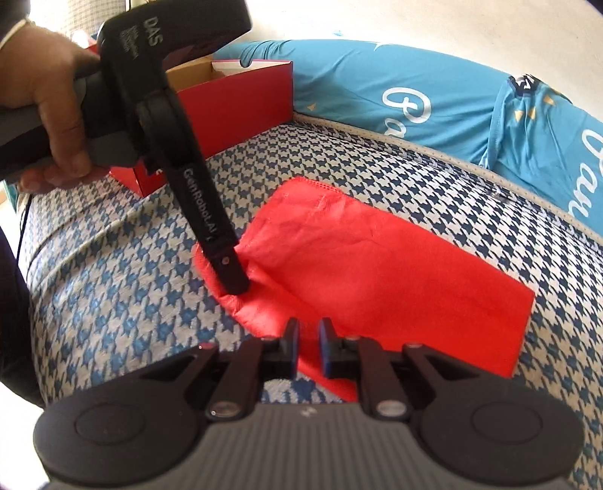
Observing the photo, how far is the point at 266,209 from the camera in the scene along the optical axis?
247 millimetres

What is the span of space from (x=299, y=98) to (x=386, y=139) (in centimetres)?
20.0

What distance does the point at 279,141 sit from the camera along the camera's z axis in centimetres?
41.2

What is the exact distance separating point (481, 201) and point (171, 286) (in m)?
0.343

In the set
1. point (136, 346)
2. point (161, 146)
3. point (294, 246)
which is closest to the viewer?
point (161, 146)

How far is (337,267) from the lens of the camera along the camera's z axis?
0.649 feet

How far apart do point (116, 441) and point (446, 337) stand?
160 mm

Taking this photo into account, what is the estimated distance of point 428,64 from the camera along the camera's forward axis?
1.060 feet

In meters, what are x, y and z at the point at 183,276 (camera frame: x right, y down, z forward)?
(-0.105, 0.014, 0.220)

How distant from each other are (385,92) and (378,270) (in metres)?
0.342

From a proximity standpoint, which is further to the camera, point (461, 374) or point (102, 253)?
point (102, 253)

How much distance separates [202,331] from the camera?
0.182 meters

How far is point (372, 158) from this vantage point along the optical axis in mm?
363

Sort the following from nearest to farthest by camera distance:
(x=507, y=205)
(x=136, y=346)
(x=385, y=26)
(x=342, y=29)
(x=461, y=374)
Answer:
1. (x=461, y=374)
2. (x=136, y=346)
3. (x=507, y=205)
4. (x=385, y=26)
5. (x=342, y=29)

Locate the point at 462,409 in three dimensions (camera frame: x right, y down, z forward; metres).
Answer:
(0.035, 0.034, 0.051)

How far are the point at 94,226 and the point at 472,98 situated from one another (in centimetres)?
53.1

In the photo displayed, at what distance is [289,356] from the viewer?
0.089 metres

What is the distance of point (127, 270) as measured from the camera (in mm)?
223

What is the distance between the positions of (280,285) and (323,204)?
0.076 m

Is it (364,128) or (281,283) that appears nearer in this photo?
(281,283)

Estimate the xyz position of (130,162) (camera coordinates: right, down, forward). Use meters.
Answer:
(-0.083, -0.046, 0.107)

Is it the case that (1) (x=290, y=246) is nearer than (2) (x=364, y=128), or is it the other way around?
(1) (x=290, y=246)

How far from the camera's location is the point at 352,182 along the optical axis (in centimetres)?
31.5
